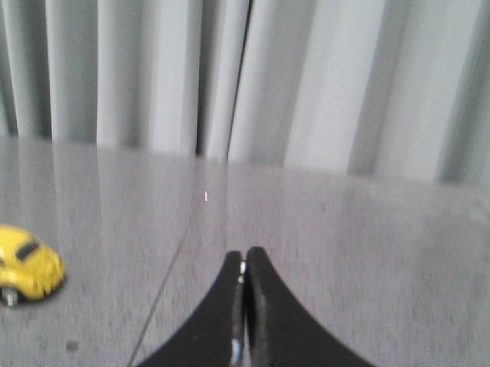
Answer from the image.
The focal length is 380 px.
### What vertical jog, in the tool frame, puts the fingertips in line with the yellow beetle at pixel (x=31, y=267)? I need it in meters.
0.090 down

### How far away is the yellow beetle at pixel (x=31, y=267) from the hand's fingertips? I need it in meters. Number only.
0.226

